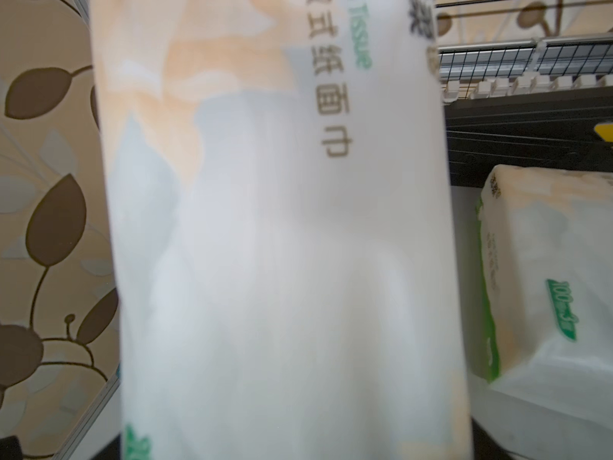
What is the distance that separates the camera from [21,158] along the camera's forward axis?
375 mm

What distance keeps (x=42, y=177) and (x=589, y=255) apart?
25.13 inches

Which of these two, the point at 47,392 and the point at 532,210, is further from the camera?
the point at 47,392

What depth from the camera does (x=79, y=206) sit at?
46.1 centimetres

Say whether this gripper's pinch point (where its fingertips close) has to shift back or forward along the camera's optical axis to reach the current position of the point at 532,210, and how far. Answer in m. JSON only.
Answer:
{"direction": "forward", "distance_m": 0.058}

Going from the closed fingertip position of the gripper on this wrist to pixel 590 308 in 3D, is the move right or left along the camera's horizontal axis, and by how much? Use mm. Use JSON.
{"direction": "right", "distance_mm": 123}

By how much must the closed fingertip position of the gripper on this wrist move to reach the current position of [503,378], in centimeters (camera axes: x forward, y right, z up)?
(3.6, 10.0, -1.8)

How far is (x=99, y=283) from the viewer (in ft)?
1.718

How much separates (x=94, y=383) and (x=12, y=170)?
0.437 m

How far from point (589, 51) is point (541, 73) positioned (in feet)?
0.120

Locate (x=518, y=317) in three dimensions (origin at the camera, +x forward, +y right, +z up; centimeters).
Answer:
(12.6, 9.9, -3.8)

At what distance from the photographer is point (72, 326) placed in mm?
488

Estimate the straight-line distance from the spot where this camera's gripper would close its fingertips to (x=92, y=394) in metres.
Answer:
0.708

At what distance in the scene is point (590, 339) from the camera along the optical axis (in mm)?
108

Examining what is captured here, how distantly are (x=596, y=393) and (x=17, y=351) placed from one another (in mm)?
690

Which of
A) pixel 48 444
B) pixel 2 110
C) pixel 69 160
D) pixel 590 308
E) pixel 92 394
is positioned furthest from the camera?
pixel 92 394

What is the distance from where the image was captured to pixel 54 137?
408 mm

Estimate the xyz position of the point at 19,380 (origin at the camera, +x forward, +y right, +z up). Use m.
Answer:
(0.421, -0.491, -0.240)

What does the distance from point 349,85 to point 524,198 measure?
6.41 inches

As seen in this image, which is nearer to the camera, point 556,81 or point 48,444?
point 556,81

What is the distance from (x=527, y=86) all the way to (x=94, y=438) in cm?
77.6

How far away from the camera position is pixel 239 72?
0.053 m

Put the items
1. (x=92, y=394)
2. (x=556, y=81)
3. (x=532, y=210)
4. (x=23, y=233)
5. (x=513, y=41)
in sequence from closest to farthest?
(x=532, y=210) < (x=556, y=81) < (x=513, y=41) < (x=23, y=233) < (x=92, y=394)

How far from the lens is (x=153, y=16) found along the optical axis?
0.175ft

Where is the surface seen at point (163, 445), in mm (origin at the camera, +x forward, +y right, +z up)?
(59, -33, -47)

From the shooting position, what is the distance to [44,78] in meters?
0.383

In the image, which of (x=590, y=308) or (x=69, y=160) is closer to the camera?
(x=590, y=308)
